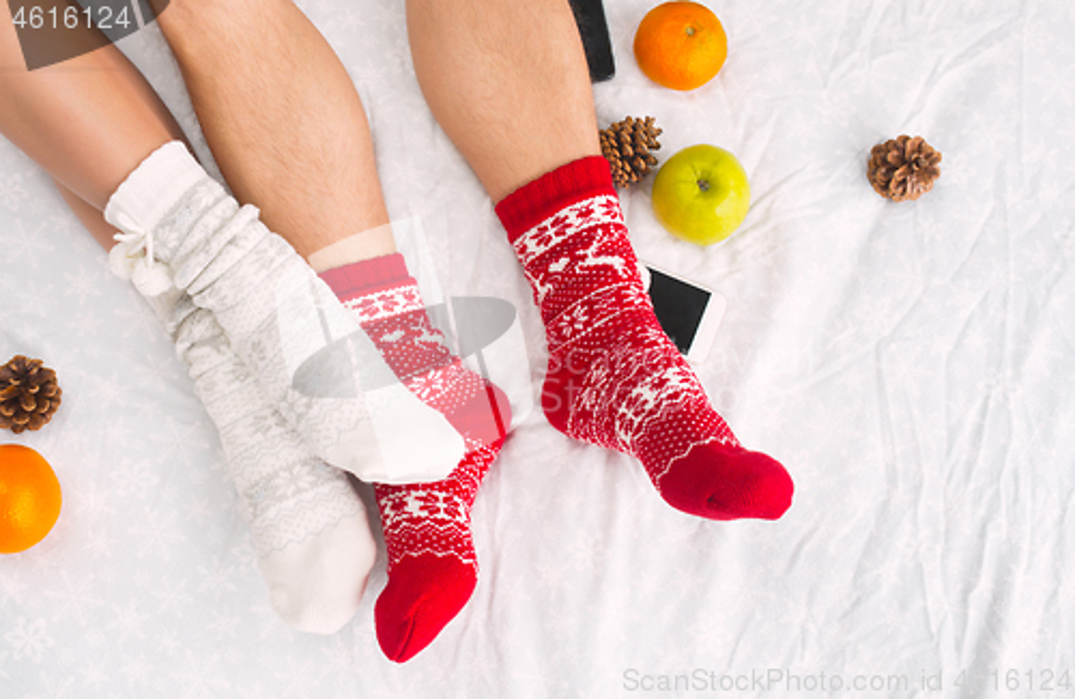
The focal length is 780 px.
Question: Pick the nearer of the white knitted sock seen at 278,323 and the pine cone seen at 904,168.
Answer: the white knitted sock

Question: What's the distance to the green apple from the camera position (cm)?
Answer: 59.3 centimeters

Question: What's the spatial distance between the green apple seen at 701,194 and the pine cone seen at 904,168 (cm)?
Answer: 16.7 centimeters

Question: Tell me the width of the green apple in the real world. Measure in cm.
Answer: 7.5 centimeters

